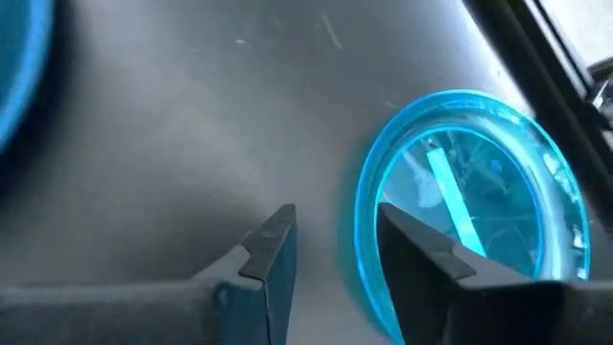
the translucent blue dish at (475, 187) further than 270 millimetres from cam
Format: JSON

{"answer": false}

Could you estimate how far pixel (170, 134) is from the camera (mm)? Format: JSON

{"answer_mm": 150}

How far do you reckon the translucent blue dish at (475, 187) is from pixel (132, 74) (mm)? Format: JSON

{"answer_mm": 207}

